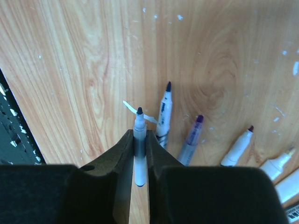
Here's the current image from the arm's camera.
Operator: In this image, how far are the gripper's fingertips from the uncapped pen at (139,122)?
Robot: 0.025 m
